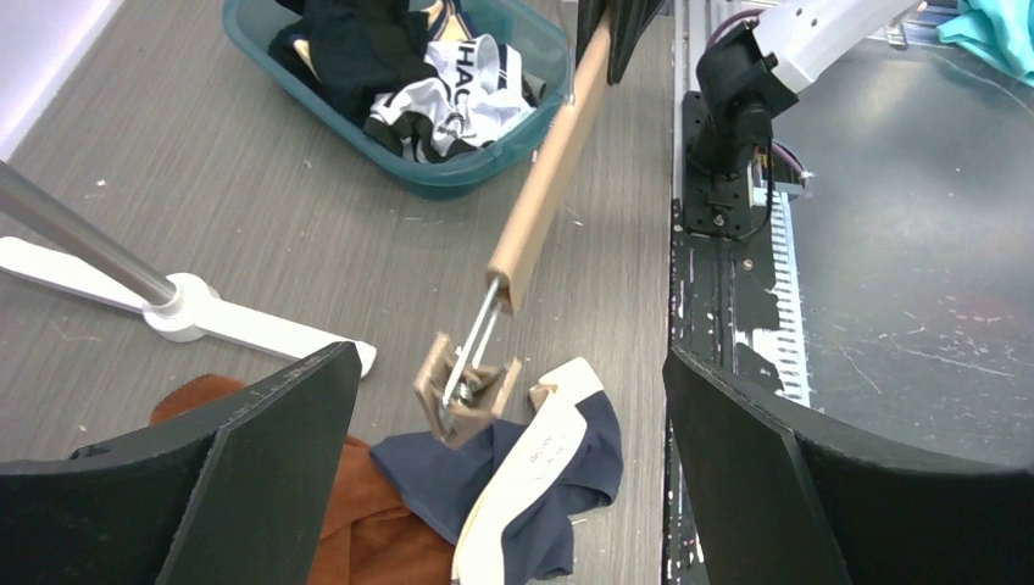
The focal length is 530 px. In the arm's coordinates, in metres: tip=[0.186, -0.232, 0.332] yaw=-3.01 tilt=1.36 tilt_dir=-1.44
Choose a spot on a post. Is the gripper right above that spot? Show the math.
Post: pixel (31, 206)
Going straight down, the gripper lands at: (507, 380)
Error right in the picture ≈ -0.290 m
Error up in the picture ≈ 0.141 m
Picture right, in the arm's axes = (cos(yaw), sin(yaw)) = (cos(-3.01), sin(-3.01)) = (-0.991, -0.131)
Picture up, in the arm's axes = (-sin(yaw), cos(yaw)) = (0.131, -0.991)
Move = error right × picture right + error up × picture up = -0.290 × (-0.991, -0.131) + 0.141 × (0.131, -0.991) = (0.306, -0.102) m
New position = tip + move = (0.186, -0.232) + (0.306, -0.102) = (0.492, -0.334) m
Distance to move = √(0.306² + (-0.102)²) = 0.323 m
Lined up (within 0.02 m)? 0.323 ≥ 0.02, so no
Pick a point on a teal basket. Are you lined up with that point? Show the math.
Teal basket: pixel (443, 182)
Going straight down, the gripper lands at: (507, 380)
Error right in the picture ≈ -0.060 m
Error up in the picture ≈ 0.262 m
Picture right, in the arm's axes = (cos(yaw), sin(yaw)) = (cos(-3.01), sin(-3.01)) = (-0.991, -0.131)
Picture up, in the arm's axes = (-sin(yaw), cos(yaw)) = (0.131, -0.991)
Move = error right × picture right + error up × picture up = -0.060 × (-0.991, -0.131) + 0.262 × (0.131, -0.991) = (0.094, -0.252) m
New position = tip + move = (0.186, -0.232) + (0.094, -0.252) = (0.280, -0.484) m
Distance to move = √(0.094² + (-0.252)²) = 0.269 m
Lined up (within 0.02 m)? 0.269 ≥ 0.02, so no
